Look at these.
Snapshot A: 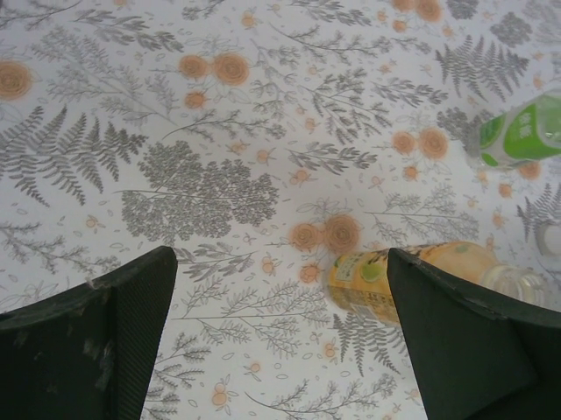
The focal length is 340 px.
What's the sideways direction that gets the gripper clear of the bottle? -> left
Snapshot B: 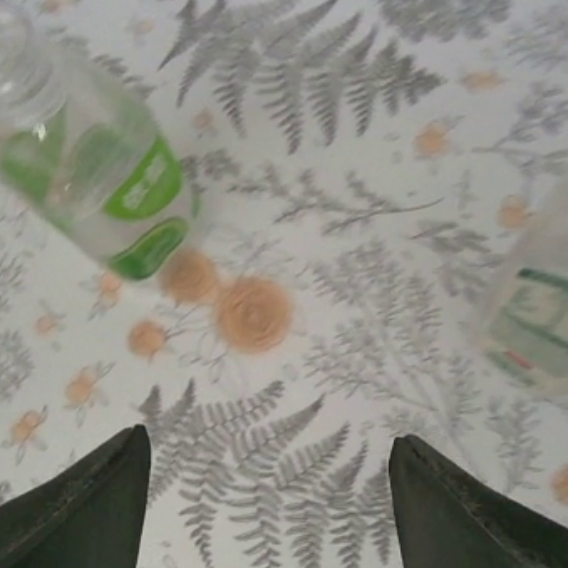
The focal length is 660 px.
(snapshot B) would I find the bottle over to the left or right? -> left
